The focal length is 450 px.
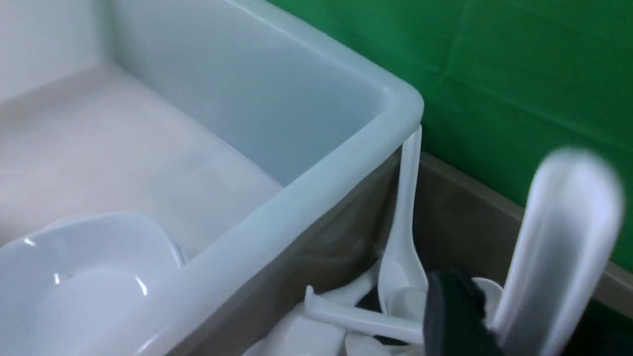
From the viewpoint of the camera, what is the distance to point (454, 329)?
85mm

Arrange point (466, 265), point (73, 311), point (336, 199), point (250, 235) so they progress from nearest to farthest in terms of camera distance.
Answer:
point (250, 235)
point (336, 199)
point (73, 311)
point (466, 265)

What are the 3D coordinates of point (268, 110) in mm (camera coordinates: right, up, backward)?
(-50, 67, -392)

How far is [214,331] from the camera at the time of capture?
0.717ft

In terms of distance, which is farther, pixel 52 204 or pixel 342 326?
pixel 52 204

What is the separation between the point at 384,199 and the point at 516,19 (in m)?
0.144

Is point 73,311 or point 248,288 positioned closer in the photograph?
point 248,288

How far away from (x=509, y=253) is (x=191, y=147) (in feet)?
0.989

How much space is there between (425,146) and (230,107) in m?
0.192

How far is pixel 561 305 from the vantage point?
0.293ft

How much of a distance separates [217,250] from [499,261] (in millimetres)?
230

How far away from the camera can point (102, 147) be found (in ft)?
1.406

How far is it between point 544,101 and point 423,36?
8.9 centimetres

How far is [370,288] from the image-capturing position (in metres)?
0.312

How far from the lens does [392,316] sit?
27.2cm

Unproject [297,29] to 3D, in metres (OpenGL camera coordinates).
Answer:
(-0.021, 0.117, -0.335)

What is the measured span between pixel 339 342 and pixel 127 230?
0.173 m

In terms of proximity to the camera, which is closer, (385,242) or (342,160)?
(342,160)

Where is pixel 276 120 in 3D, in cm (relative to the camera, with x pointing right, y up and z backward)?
(-4.3, 5.7, -39.2)

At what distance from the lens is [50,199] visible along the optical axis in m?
0.380

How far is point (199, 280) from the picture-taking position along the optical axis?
7.48 inches

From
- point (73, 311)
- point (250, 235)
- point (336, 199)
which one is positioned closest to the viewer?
point (250, 235)

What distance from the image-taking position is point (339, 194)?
25.1 centimetres
